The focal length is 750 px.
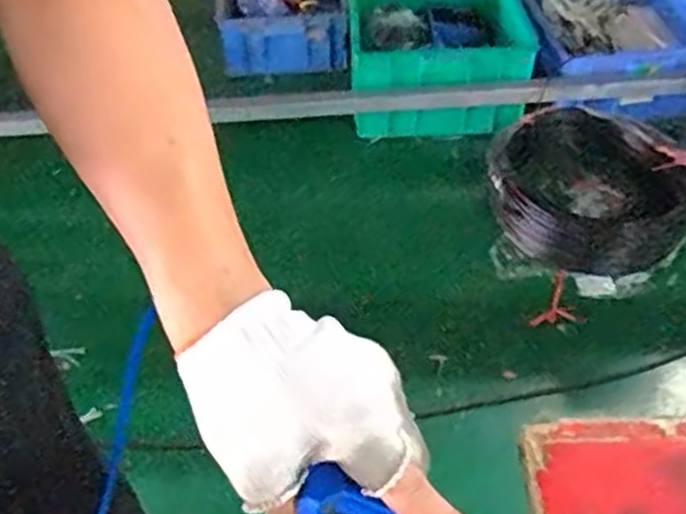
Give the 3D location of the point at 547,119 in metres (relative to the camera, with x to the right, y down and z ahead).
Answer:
(0.460, -0.311, 1.703)

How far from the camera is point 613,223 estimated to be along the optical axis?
1.581 meters

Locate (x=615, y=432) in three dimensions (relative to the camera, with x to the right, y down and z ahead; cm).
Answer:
(14.2, 9.2, 39.6)

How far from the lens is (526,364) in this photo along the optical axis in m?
1.431

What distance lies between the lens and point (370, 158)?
1.779 m

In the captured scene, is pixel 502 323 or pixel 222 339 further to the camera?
pixel 502 323

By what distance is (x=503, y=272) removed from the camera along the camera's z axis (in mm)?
1520

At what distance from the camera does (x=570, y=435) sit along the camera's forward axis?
392 millimetres

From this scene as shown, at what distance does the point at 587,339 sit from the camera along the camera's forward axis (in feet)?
4.596

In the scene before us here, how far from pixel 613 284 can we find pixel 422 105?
61.5cm

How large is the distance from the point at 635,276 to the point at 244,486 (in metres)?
1.249

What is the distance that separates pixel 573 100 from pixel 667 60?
0.775 ft

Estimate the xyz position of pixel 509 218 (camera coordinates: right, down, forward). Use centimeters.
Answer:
(33.7, -7.8, 153.7)

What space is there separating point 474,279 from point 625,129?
0.485 meters

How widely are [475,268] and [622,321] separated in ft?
0.979

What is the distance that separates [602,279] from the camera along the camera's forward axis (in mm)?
1447

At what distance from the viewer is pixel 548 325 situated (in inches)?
56.18

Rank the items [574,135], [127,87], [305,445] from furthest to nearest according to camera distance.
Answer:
[574,135], [127,87], [305,445]

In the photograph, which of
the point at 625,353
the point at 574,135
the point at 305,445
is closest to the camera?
the point at 305,445

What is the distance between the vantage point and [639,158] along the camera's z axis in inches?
63.63

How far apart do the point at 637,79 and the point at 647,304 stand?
21.89 inches

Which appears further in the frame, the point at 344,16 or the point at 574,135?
the point at 344,16

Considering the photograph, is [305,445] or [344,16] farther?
[344,16]
